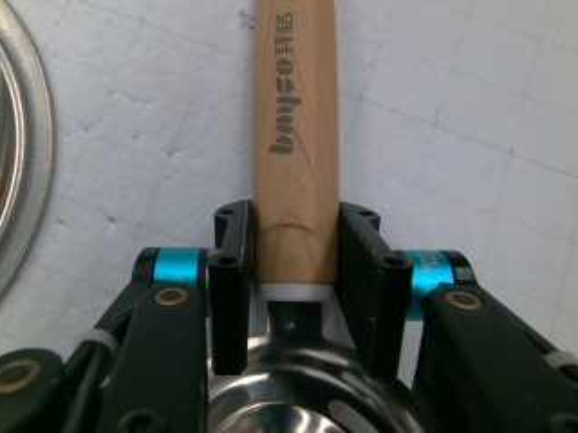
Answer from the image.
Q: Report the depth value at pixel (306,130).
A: ~9.0 cm.
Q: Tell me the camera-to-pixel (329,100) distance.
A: ~9.4 cm.
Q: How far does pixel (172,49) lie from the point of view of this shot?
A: ~11.7 cm.
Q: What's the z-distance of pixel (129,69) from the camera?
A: ~11.4 cm.
